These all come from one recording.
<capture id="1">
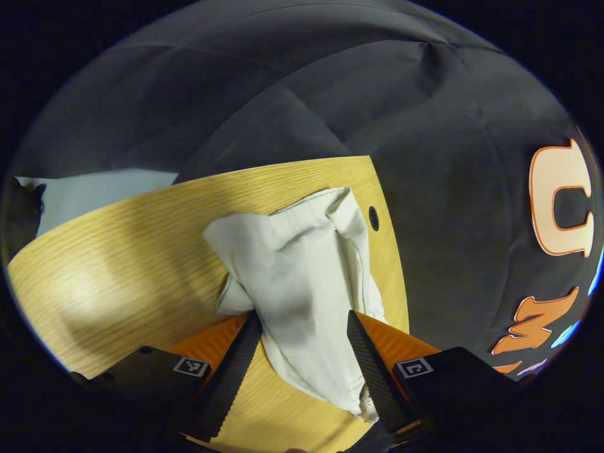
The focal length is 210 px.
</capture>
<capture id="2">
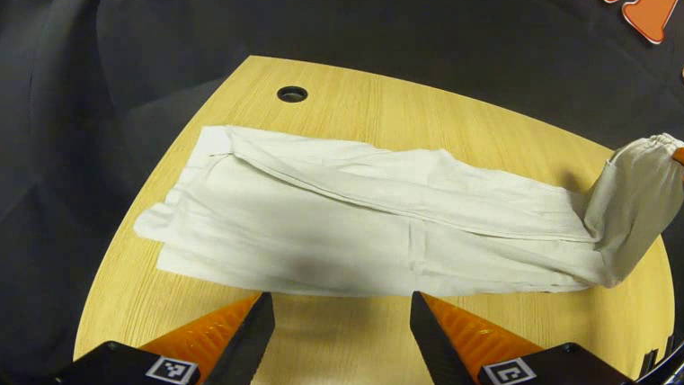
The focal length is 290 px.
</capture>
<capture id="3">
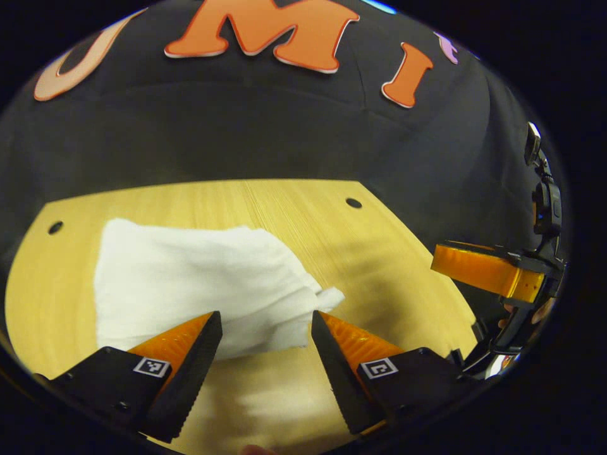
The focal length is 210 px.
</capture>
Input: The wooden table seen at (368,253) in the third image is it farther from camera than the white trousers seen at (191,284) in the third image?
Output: yes
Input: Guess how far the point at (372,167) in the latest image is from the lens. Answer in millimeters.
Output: 608
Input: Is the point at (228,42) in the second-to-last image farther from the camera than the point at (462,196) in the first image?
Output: yes
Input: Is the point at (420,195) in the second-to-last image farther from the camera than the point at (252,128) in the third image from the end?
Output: no
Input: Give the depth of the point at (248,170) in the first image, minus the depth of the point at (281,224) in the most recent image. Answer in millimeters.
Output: -244
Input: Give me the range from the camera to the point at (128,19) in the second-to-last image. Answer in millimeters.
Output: 320
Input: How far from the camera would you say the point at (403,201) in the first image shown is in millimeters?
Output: 474
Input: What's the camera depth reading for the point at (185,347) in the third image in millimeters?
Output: 82
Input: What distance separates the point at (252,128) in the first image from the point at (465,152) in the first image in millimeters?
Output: 501
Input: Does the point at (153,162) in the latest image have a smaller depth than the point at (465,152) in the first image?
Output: no
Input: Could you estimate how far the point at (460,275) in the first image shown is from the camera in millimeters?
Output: 420
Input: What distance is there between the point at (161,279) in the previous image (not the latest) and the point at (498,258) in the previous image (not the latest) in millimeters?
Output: 392
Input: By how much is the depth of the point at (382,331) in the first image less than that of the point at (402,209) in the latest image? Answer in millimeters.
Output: 578
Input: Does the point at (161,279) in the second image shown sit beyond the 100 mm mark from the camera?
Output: yes
